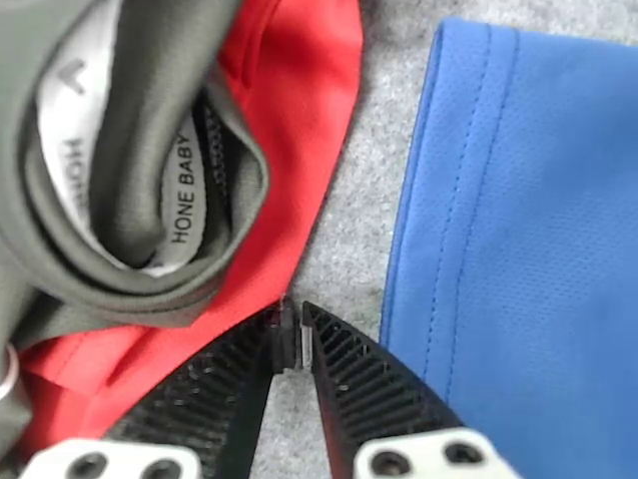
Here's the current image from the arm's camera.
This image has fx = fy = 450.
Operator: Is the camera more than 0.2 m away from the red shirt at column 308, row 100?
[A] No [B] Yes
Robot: A
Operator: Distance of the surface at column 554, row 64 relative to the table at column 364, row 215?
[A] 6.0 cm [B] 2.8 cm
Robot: A
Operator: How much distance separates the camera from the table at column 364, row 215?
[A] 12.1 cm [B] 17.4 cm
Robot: A
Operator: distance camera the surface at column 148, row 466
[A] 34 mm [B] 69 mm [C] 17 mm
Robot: B
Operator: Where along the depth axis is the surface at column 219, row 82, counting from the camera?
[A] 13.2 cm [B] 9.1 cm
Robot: B
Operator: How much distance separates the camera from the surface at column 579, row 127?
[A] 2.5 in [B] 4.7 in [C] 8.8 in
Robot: B
